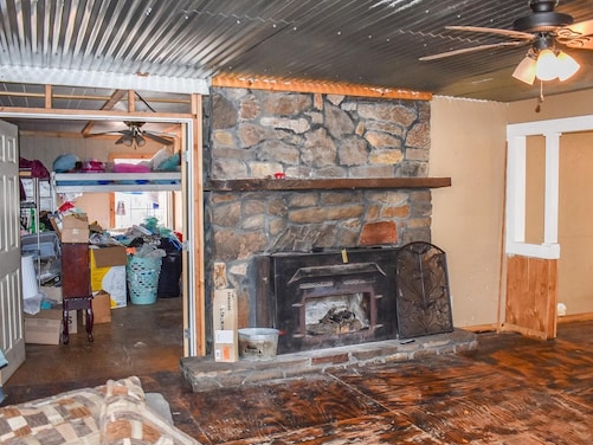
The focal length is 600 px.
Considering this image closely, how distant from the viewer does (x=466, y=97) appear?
19.2 ft

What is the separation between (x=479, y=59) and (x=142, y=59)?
2.34m

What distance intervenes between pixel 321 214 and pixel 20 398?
269 cm

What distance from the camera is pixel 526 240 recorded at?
20.8 feet

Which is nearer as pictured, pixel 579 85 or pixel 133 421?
pixel 133 421

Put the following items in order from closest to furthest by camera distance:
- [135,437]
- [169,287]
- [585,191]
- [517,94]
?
[135,437] < [517,94] < [585,191] < [169,287]

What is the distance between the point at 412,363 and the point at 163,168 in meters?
4.68

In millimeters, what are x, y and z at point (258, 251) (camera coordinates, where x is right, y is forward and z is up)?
(-313, 4963, -242)

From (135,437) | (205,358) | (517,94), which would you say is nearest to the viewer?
(135,437)

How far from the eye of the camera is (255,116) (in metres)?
4.92

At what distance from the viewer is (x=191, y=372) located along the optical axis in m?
4.42

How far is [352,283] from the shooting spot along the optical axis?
508 cm

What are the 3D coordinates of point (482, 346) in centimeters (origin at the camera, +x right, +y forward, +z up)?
(174, 549, -116)

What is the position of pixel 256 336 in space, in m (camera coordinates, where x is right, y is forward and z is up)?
(-0.31, 4.60, -0.88)

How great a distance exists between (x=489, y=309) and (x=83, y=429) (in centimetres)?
480

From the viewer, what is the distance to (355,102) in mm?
5320

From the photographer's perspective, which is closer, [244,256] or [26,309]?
[244,256]

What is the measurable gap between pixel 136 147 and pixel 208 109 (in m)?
4.34

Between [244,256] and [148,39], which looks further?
[244,256]

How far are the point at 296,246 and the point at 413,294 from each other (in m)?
1.15

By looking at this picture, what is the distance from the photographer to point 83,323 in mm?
6803

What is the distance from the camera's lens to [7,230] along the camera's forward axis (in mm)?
4888

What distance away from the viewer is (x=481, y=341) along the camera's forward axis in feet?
18.6
